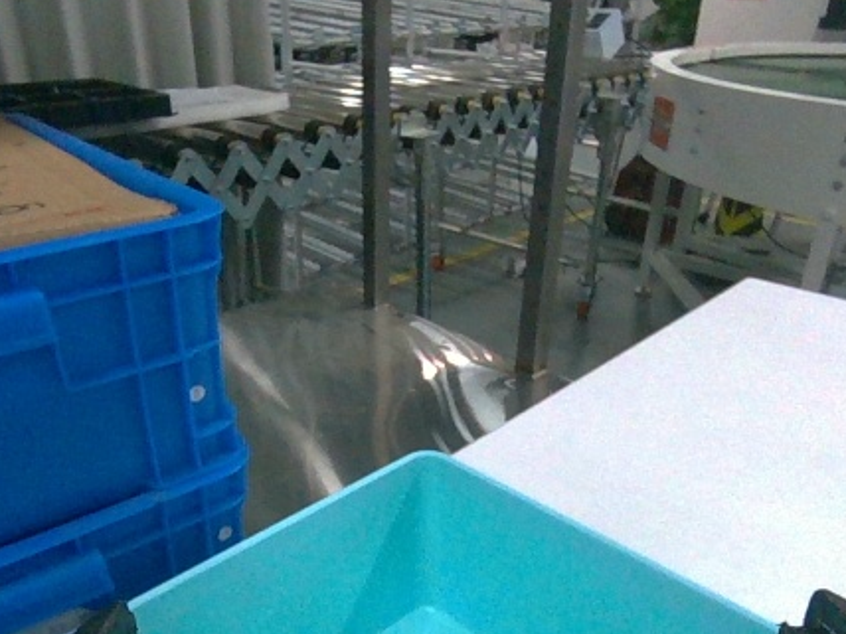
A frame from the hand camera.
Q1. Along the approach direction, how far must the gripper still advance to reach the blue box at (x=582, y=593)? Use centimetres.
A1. Approximately 20.4 centimetres.

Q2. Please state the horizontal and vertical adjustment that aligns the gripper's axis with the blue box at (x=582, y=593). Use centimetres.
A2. 7.6 centimetres right, 18.1 centimetres down.

